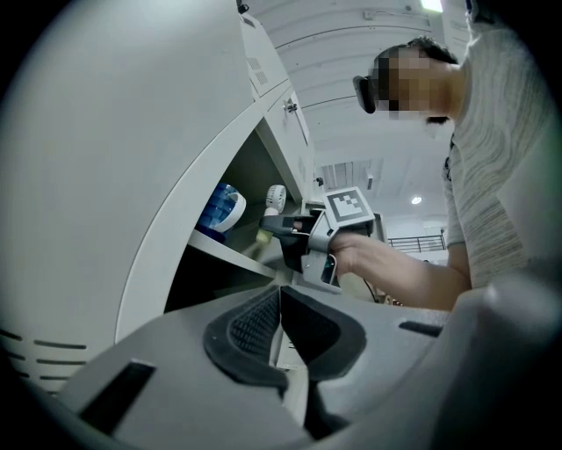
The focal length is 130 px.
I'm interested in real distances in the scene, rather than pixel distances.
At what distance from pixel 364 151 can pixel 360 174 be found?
2.419 meters

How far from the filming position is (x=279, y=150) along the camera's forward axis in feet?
0.852

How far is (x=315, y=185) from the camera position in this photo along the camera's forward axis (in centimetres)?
53.1

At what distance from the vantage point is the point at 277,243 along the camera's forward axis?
1.232ft

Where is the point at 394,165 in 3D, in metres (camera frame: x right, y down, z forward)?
(2.983, -1.545, 2.682)

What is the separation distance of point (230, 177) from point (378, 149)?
6.531 feet

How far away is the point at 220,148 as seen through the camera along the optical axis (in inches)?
4.69

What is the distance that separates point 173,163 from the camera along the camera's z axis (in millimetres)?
77

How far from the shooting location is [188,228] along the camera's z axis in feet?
0.295

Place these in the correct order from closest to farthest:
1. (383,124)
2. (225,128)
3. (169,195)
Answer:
(169,195) → (225,128) → (383,124)

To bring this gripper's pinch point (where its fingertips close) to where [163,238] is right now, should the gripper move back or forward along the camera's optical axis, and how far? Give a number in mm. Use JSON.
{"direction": "back", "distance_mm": 38}

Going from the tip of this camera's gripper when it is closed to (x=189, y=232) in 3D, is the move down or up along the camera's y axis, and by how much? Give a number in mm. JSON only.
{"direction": "up", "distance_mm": 47}

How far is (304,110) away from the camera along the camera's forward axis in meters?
1.325

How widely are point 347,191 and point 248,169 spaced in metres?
0.262

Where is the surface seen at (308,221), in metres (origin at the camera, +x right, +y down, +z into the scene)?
(0.045, -0.006, 0.213)

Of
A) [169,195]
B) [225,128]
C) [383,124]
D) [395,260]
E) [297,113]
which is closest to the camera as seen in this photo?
[169,195]

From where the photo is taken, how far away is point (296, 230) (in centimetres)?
21.3

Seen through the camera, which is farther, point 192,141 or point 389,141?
point 389,141

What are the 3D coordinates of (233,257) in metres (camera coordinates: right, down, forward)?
(-0.077, 0.052, 0.203)

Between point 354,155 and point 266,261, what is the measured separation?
1.908 m

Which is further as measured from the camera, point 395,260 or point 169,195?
point 395,260

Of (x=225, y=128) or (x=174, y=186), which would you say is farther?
(x=225, y=128)

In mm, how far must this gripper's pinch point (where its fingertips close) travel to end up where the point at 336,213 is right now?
124

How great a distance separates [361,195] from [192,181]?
218mm

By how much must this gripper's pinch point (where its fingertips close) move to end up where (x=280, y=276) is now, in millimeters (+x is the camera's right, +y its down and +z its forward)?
(-9, 78, 212)

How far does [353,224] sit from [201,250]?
0.677ft

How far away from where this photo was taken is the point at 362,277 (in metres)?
0.173
